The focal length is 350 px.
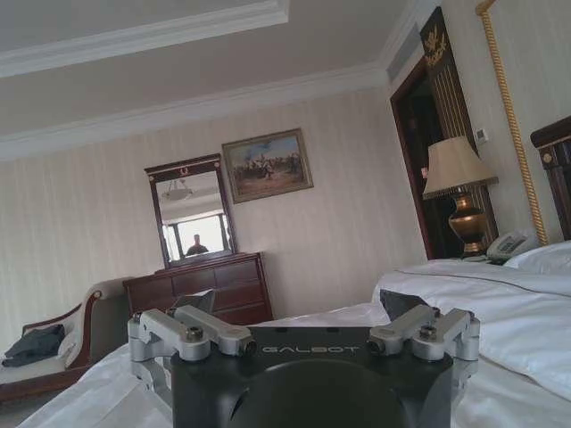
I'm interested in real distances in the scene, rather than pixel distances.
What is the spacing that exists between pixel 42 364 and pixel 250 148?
2.483 meters

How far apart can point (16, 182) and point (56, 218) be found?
1.803 ft

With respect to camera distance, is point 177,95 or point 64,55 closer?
point 64,55

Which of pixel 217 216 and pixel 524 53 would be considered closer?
pixel 524 53

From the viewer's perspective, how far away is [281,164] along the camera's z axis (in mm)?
3454

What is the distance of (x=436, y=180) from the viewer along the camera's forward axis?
212.3cm

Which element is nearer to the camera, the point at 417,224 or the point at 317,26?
the point at 317,26

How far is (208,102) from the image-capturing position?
11.417 feet

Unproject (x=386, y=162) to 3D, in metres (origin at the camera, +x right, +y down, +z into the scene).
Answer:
(1.044, -0.541, 3.473)

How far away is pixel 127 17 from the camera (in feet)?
7.591

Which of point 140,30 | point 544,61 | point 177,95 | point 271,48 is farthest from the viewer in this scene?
point 177,95

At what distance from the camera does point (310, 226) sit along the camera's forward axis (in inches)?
134.55

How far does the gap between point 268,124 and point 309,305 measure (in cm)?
182.4

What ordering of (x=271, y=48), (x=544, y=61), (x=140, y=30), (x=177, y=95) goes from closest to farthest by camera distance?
(x=544, y=61) → (x=140, y=30) → (x=271, y=48) → (x=177, y=95)

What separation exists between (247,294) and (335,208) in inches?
47.85

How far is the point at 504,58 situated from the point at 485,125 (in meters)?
0.399

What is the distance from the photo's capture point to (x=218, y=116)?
3495mm

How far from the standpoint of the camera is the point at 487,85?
204.5cm

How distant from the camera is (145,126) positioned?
3.466m

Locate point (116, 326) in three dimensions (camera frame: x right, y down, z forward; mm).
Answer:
(-1400, 931, 2942)

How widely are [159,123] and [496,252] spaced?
308.3cm

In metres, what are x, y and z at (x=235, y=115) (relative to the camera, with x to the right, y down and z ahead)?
(-0.468, -1.020, 3.499)

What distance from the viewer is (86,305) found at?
2.585 m
